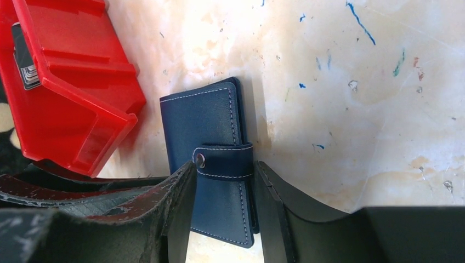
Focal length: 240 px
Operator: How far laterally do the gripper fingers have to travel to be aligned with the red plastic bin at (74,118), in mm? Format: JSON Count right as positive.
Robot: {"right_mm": -177}
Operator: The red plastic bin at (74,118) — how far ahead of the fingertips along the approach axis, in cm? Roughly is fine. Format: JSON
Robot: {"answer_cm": 11}
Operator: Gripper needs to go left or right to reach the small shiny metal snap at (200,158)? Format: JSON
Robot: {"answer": "left"}
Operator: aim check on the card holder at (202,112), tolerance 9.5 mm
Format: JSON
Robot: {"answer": false}
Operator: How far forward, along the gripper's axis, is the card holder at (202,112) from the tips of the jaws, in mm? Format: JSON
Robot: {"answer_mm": 31}
